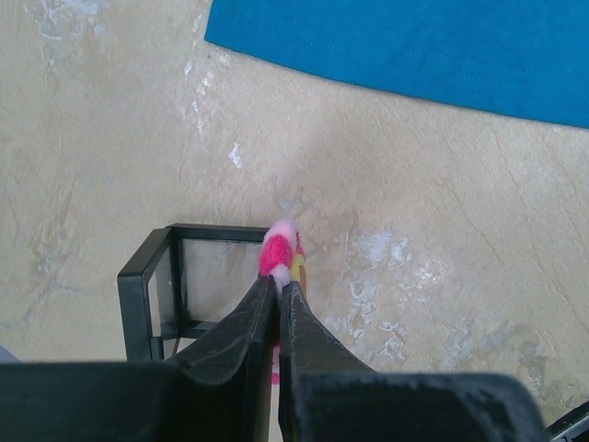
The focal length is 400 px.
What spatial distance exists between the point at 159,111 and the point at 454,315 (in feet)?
0.65

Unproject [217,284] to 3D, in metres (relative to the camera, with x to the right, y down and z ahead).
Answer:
(-0.046, 0.038, 0.237)

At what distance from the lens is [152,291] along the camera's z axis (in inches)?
6.70

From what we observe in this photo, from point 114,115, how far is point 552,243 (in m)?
0.25

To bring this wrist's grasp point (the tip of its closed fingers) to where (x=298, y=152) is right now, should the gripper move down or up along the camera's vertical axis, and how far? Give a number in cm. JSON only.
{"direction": "up", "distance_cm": 6.1}

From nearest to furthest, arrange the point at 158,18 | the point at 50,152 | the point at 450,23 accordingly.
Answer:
the point at 450,23 → the point at 158,18 → the point at 50,152

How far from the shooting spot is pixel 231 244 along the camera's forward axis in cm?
22.8

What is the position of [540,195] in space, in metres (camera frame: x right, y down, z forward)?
(0.125, -0.013, 0.198)

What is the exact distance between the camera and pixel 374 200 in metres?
0.21

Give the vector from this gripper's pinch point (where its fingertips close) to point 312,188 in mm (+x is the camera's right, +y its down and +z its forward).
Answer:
(15, -43, 67)

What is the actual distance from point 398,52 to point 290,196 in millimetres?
90

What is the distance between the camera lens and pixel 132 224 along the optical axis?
0.24 metres

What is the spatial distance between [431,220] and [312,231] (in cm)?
6.4

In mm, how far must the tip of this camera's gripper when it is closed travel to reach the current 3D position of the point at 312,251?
78

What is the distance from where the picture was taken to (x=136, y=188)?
0.760 ft

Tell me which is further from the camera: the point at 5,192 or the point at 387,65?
the point at 5,192

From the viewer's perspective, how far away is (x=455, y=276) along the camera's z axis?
0.22 metres

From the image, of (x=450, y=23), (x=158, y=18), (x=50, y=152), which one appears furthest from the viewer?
(x=50, y=152)

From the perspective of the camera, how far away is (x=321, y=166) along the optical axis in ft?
0.69

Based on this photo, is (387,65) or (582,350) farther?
(582,350)

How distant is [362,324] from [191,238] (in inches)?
4.33

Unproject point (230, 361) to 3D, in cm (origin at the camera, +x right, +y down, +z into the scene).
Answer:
(-1.2, 2.7, 7.5)

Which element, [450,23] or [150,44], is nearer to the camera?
[450,23]

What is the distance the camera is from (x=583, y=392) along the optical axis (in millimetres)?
221

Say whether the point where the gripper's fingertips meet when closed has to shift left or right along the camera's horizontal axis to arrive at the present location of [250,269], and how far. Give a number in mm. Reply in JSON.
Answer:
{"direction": "left", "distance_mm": 20}

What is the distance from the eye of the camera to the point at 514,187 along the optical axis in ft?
0.65

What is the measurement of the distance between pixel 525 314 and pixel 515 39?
14.2cm
